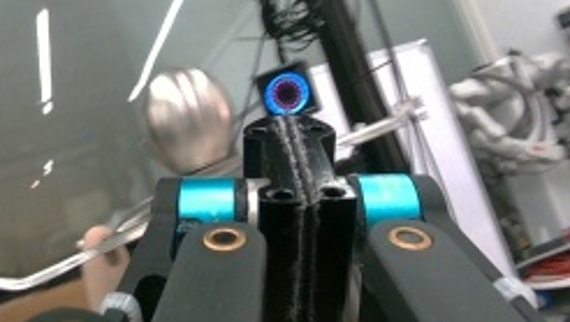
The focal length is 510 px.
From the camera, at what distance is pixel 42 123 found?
7.763 feet

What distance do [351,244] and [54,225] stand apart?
251.1 centimetres

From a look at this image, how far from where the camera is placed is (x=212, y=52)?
9.308 ft

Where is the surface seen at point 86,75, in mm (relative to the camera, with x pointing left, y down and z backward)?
(1025, -443, -2498)

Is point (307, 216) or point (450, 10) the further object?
point (450, 10)

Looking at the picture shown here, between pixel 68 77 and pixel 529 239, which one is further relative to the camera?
pixel 529 239

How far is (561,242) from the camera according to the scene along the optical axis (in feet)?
8.817

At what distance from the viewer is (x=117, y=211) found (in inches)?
97.04

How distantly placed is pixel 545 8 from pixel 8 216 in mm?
3261

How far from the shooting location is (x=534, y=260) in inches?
104.49

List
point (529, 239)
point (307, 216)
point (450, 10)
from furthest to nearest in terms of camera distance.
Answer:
point (450, 10), point (529, 239), point (307, 216)

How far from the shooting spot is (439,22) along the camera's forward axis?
11.292ft

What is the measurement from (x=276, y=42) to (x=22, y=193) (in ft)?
5.369

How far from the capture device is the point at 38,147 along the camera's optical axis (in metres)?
2.342

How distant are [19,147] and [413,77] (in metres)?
1.878

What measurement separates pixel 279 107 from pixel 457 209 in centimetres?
144.0

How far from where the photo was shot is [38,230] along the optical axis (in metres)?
2.287

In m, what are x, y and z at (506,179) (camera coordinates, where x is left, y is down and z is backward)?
(-1.201, 0.098, -2.890)

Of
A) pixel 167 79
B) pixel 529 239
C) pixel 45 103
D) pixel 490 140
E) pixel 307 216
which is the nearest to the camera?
pixel 307 216

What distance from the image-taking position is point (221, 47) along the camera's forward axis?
2.867 m

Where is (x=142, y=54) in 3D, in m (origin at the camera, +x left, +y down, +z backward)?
(0.774, -0.578, -2.648)

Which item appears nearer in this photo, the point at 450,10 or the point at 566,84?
the point at 566,84

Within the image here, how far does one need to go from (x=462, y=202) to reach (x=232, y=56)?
1.451 metres
